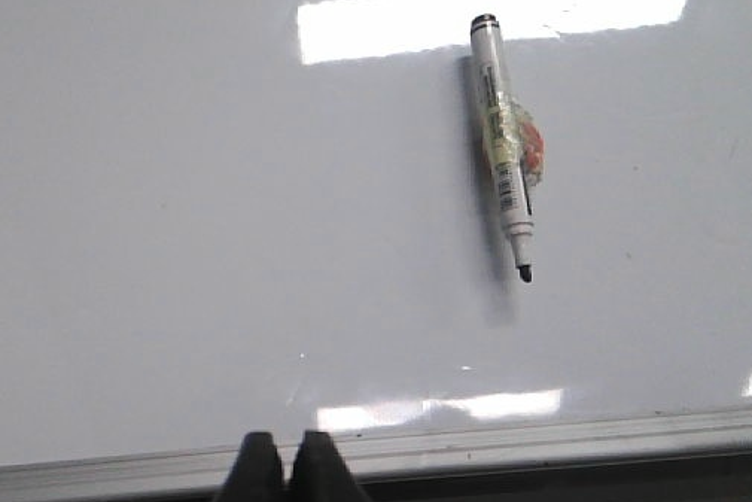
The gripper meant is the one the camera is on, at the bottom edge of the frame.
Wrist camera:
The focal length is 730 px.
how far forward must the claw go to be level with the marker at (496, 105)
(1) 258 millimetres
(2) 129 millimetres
(1) 258 millimetres
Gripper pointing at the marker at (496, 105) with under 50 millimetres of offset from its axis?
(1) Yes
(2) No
(2) No
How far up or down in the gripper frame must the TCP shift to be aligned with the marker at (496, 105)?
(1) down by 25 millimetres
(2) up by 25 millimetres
(2) up by 25 millimetres
